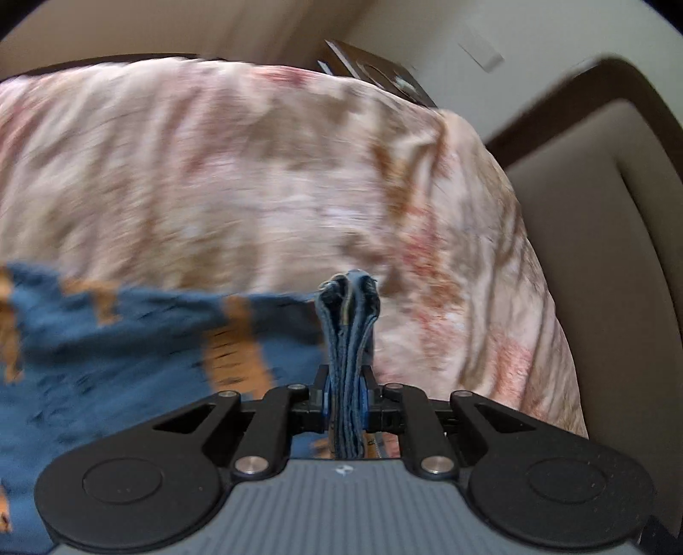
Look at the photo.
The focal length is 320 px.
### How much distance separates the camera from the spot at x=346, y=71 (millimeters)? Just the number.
770

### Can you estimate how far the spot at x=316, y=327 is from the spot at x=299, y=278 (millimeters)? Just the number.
44

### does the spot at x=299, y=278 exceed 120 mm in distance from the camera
Yes.

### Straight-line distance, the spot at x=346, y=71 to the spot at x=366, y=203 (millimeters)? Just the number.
697

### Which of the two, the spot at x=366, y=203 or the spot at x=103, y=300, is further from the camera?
spot at x=366, y=203

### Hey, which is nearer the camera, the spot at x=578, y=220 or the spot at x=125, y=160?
spot at x=125, y=160

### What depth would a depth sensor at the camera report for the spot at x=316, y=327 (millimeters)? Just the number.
268

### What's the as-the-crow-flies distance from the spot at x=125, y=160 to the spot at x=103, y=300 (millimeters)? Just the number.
127

